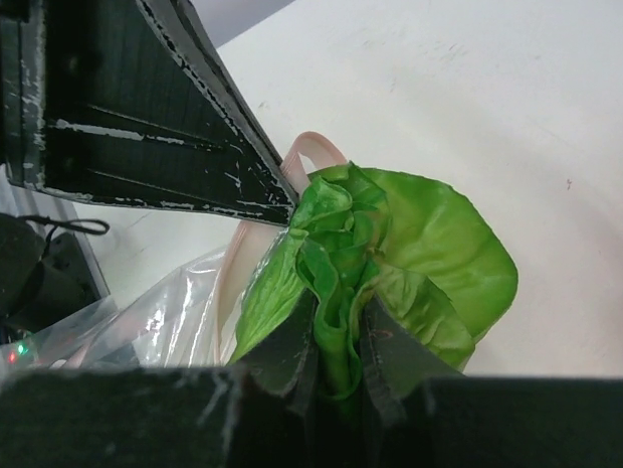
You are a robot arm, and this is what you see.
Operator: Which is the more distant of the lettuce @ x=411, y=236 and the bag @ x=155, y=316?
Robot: The bag is further away.
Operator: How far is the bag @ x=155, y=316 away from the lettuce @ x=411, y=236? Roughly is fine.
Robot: Just about 334mm.
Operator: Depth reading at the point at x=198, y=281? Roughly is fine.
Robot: The point at x=198, y=281 sits about 436mm away.
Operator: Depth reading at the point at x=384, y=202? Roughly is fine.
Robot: It's 154mm away.
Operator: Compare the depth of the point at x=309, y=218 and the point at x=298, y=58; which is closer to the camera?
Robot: The point at x=309, y=218 is closer.
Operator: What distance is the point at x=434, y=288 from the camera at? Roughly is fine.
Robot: The camera is 156mm from the point at x=434, y=288.
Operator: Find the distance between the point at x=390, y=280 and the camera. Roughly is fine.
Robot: Estimated at 146mm.
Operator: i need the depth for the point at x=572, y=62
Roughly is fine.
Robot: 450mm from the camera.
